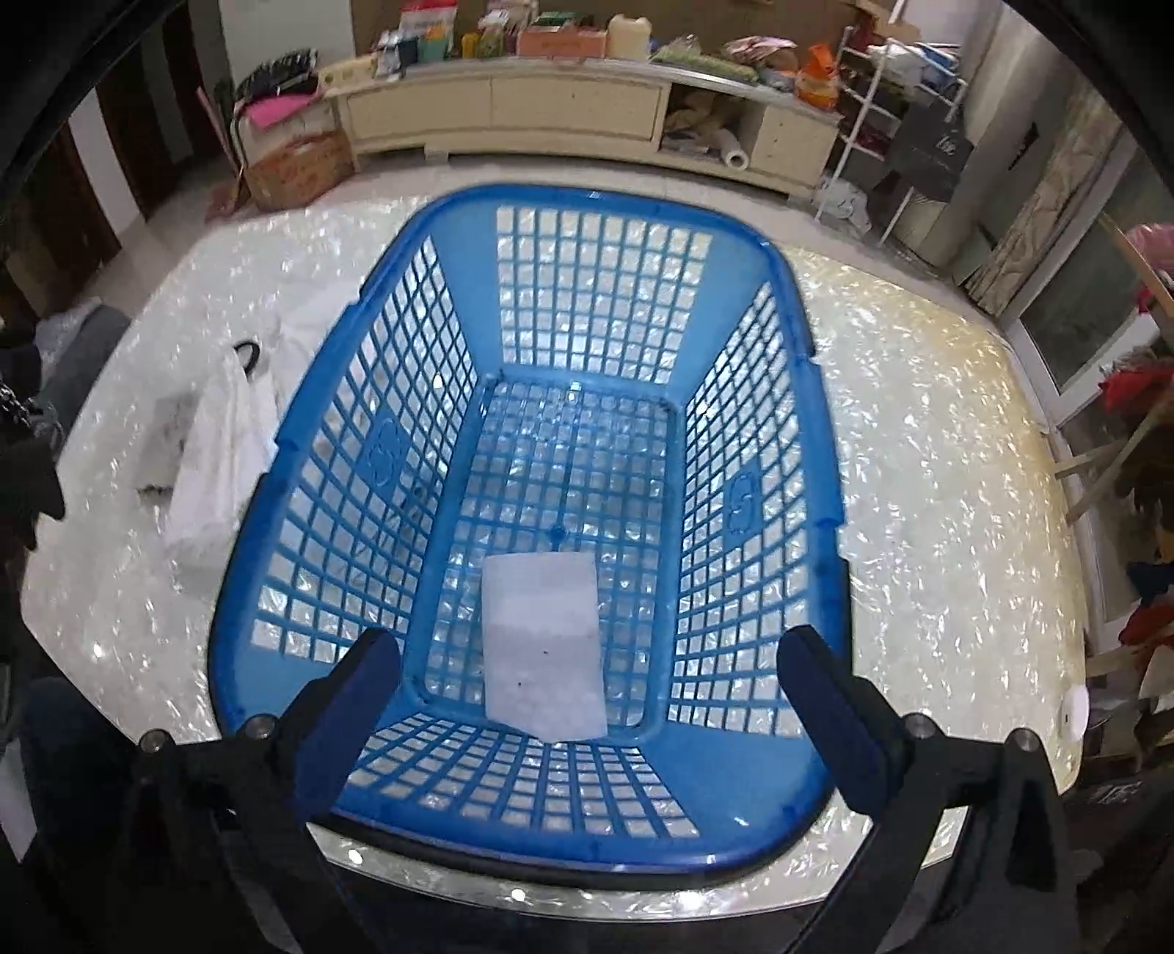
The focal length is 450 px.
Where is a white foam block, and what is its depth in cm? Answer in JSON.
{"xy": [544, 646], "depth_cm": 23.7}
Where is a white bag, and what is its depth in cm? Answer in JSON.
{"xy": [221, 470], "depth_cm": 25.1}
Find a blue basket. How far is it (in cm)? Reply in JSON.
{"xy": [800, 382], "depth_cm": 16.3}
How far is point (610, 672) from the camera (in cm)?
24.0
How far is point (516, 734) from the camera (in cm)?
21.8
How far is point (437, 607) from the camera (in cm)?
24.4
